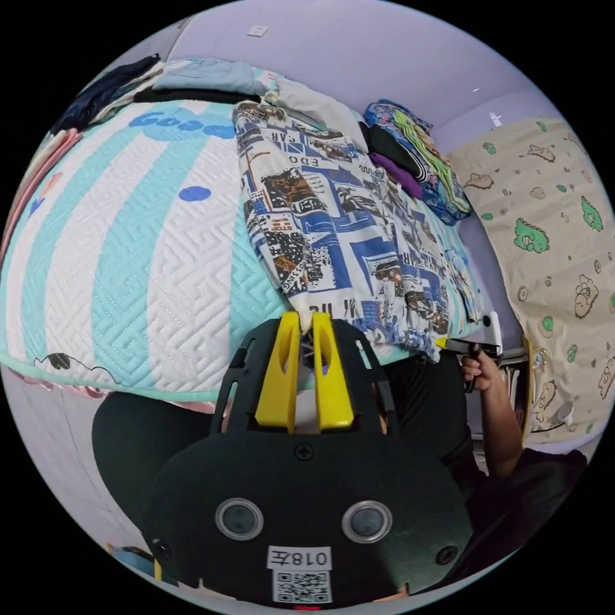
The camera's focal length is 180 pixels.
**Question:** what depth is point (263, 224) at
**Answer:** About 190 millimeters.

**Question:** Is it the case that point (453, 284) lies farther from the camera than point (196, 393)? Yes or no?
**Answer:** Yes

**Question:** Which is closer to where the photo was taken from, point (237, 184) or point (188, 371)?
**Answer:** Going with point (188, 371).

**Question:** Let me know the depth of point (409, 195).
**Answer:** Looks like 663 millimeters.

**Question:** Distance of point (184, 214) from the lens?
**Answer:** Its depth is about 163 millimeters.

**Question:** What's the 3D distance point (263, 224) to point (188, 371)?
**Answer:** About 179 millimeters apart.

